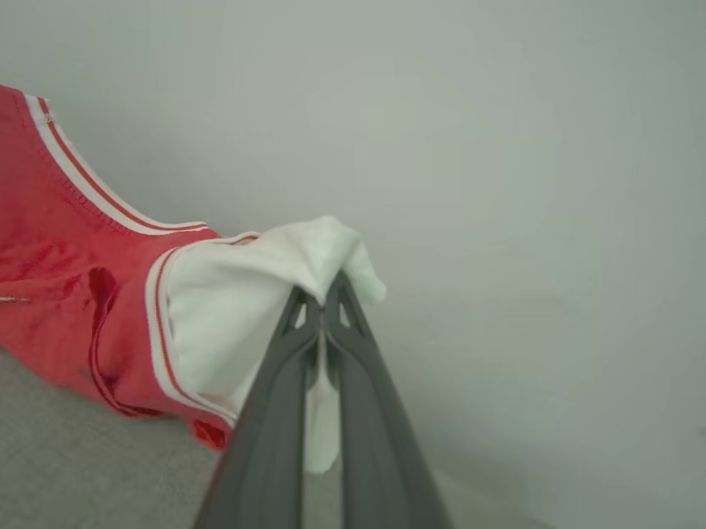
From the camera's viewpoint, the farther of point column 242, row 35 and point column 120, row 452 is point column 242, row 35.
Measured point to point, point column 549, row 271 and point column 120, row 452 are thirty-three centimetres apart.
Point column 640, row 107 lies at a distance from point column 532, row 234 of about ten centimetres.
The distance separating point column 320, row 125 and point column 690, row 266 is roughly twenty-nine centimetres.
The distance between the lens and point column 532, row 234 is twenty-nine centimetres.
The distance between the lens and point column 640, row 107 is twenty-three centimetres.
